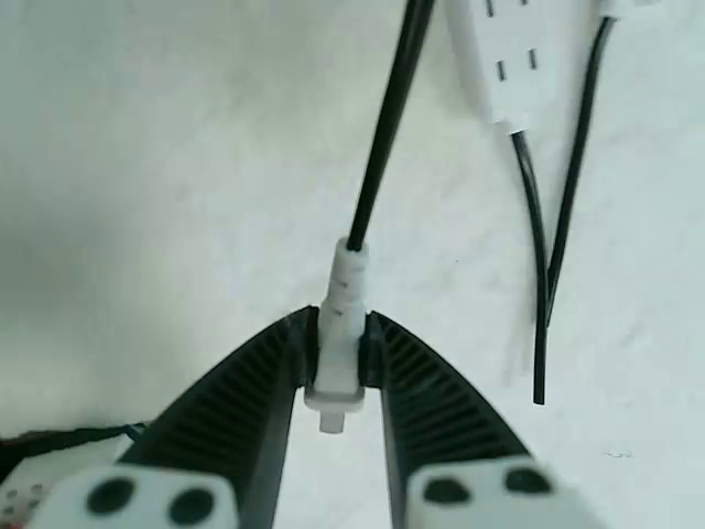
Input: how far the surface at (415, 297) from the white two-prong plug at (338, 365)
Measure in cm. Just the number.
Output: 10.2
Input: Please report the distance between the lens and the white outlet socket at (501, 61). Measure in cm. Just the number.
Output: 18.2
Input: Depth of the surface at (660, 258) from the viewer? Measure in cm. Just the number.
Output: 23.0
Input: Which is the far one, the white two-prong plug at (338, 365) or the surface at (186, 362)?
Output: surface at (186, 362)
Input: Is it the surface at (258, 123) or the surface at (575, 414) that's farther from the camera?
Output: surface at (575, 414)
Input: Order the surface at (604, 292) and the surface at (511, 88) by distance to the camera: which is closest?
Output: surface at (511, 88)
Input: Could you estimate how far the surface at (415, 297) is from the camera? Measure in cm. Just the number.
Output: 22.3
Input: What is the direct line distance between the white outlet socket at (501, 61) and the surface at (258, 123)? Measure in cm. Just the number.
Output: 9.4
